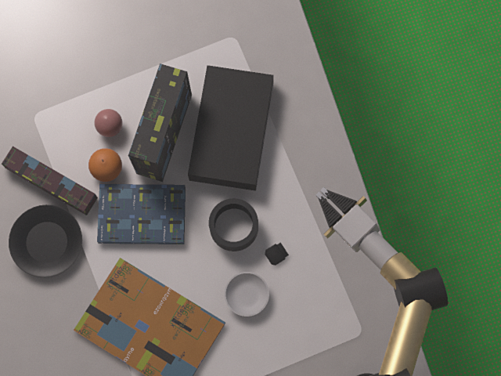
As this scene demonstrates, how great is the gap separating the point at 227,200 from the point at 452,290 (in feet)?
3.08

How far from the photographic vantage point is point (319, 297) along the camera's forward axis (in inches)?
89.01

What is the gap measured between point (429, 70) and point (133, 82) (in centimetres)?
103.6

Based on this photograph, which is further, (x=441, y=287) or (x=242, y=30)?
(x=242, y=30)

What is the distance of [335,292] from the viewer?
2.26m

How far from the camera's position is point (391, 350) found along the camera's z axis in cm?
184.5

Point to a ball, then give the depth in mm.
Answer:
(108, 122), 2289 mm

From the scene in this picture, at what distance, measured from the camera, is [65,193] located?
7.463 ft

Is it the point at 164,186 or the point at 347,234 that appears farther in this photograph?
the point at 164,186

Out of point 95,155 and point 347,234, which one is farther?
point 95,155

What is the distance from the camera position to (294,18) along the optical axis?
2395mm

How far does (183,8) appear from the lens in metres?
2.40

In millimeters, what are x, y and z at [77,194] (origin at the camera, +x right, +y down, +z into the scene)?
(-343, 13, 2274)

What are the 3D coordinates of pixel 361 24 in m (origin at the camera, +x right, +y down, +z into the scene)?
(0.302, -0.445, 3.132)

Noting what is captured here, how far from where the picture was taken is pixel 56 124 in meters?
2.35

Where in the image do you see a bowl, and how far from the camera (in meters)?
(246, 294), 2.260 meters

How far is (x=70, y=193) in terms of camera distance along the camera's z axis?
2.27m

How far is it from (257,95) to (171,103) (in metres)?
0.20

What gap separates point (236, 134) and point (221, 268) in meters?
0.27
